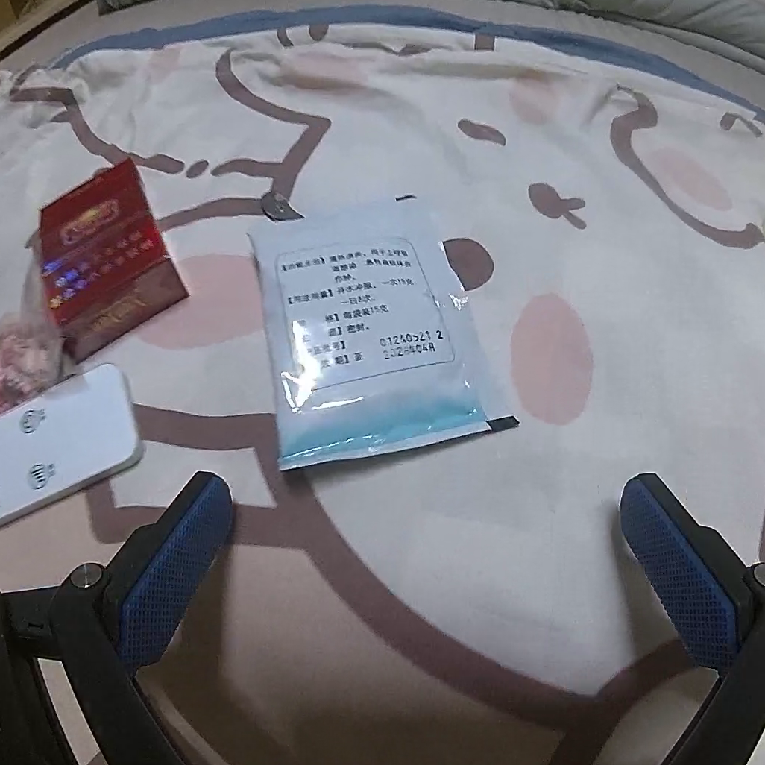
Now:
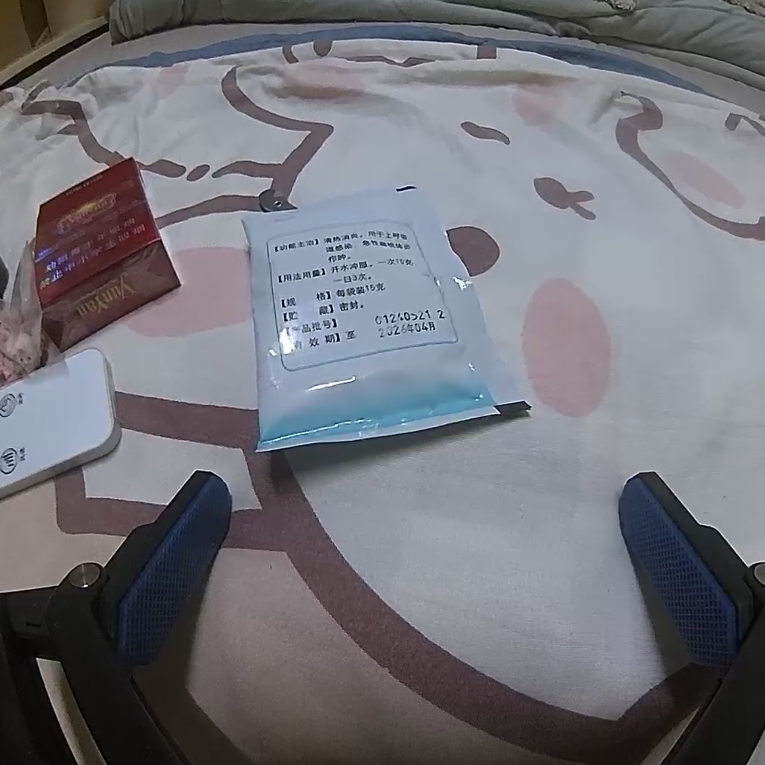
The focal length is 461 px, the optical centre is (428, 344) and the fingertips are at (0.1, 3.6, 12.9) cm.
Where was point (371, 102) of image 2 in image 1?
[369, 95]
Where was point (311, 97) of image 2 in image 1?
[308, 87]
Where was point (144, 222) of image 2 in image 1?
[150, 236]
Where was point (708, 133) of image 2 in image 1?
[702, 131]
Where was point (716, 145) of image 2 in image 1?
[709, 143]
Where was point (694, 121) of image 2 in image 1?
[689, 119]
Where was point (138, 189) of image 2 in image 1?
[140, 197]
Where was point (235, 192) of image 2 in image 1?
[237, 194]
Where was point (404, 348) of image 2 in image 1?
[407, 369]
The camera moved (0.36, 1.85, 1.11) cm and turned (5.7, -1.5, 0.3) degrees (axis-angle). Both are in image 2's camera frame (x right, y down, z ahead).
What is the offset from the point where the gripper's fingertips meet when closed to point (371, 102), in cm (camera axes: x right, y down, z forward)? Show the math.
Same point in image 1: (369, 95)
Lens distortion: noticeable, but triangulation still works here
With the camera's turn undone = (369, 95) rotated by (-5.7, 1.5, -0.3) degrees = (383, 152)
Parallax in y = 152 - 102 = 50 px
Pixels from centre = 152 - 344 = -192 px
Depth = (focal length · move down - pixels from centre · move ahead) / parallax = (461 · 1.85 - (-192) · 1.11) / 50 = (852.85 - (-213.12)) / 50 = 1065.97 / 50 = 21.3 cm
Right of the camera ≈ -2.9 cm
Down from the camera ≈ -12.4 cm
Offset = (right, down, depth) - fingertips = (-2.9, -12.4, 21.3) - (0.1, 3.6, 12.9) = (-3.0, -16.0, 8.4) cm
Between the fingers? no
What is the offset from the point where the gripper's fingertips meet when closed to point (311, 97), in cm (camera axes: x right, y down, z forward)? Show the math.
Same point in image 1: (308, 87)
Lens distortion: noticeable, but triangulation still works here
With the camera's turn undone = (308, 87) rotated by (-5.7, 1.5, -0.3) degrees = (325, 146)
Parallax in y = 146 - 97 = 49 px
Pixels from centre = 146 - 344 = -198 px
Depth = (focal length · move down - pixels from centre · move ahead) / parallax = (461 · 1.85 - (-198) · 1.11) / 49 = (852.85 - (-219.78)) / 49 = 1072.63 / 49 = 21.9 cm
Right of the camera ≈ -6.4 cm
Down from the camera ≈ -13.5 cm
Offset = (right, down, depth) - fingertips = (-6.4, -13.5, 21.9) - (0.1, 3.6, 12.9) = (-6.5, -17.1, 9.0) cm
Between the fingers? no
